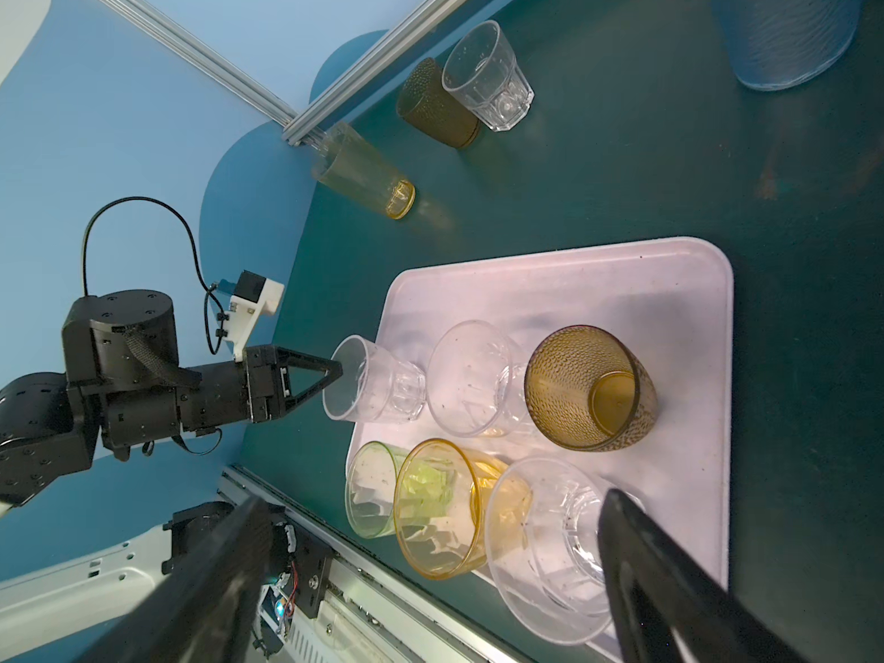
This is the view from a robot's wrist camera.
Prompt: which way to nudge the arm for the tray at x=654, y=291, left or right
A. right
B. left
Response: A. right

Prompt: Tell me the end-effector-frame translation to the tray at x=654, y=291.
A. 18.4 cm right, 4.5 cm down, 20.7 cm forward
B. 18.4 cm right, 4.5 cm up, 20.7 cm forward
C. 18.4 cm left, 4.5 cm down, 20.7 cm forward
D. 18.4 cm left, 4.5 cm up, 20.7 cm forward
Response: A. 18.4 cm right, 4.5 cm down, 20.7 cm forward

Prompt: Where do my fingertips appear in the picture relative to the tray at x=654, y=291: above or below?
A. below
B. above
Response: A. below

